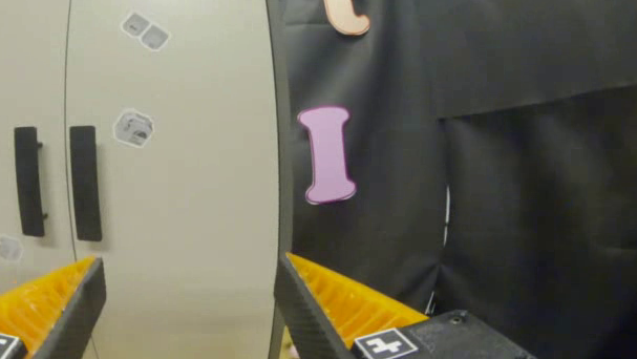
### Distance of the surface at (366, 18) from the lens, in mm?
roughly 943 mm

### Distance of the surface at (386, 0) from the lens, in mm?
roughly 970 mm

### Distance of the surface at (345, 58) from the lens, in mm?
roughly 926 mm

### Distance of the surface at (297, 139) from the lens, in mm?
roughly 884 mm

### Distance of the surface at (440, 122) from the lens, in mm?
roughly 1024 mm

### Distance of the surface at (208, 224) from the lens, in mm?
roughly 344 mm

